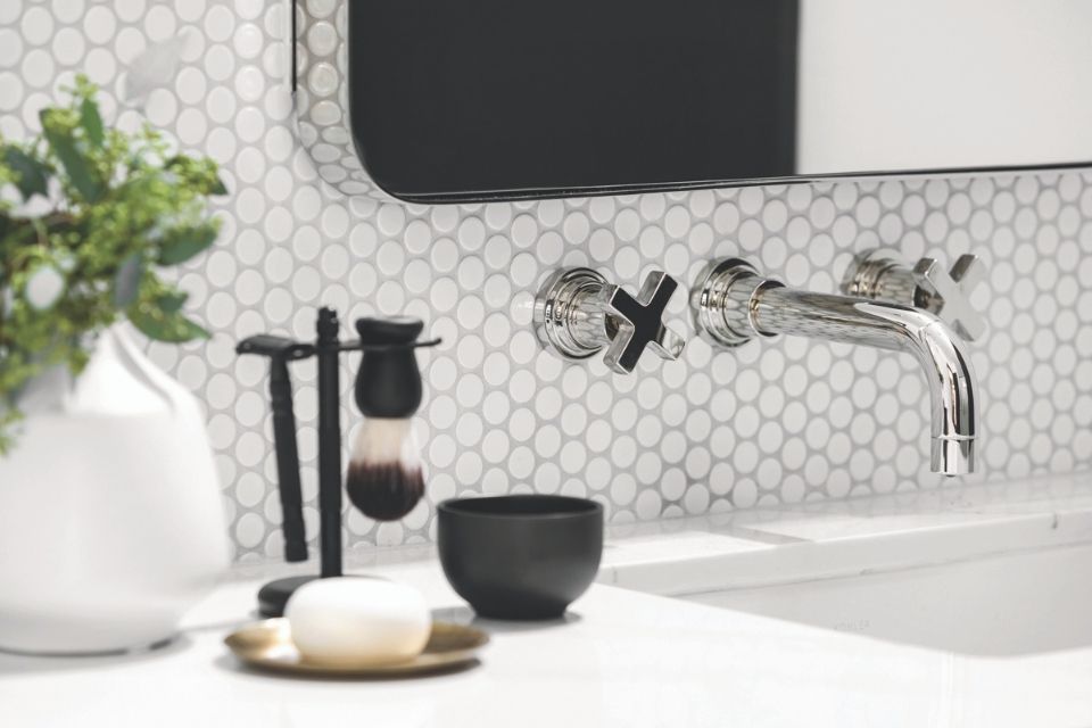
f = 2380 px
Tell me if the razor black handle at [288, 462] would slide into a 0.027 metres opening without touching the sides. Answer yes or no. yes
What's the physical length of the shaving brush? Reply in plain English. The real-world length of the shaving brush comes to approximately 0.1 metres.
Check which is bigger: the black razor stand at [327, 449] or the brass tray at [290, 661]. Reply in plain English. Taking the black razor stand at [327, 449] and the brass tray at [290, 661] at their real sizes, the bigger is the black razor stand.
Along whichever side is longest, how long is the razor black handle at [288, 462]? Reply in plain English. Taking its longest dimension, the razor black handle at [288, 462] measures about 0.1 metres.
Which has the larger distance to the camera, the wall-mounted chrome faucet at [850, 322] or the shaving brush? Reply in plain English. In terms of distance to the camera, between the wall-mounted chrome faucet at [850, 322] and the shaving brush the larger belongs to the wall-mounted chrome faucet.
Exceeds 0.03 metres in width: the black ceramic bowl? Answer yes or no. yes
